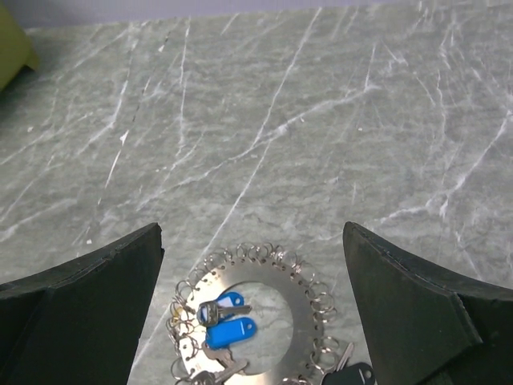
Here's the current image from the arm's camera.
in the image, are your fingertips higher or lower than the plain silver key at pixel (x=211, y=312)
higher
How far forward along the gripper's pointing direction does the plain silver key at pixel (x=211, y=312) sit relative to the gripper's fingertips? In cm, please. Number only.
2.8
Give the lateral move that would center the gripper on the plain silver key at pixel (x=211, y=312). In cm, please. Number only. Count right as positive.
-4.7
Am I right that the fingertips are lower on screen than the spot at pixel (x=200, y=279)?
no
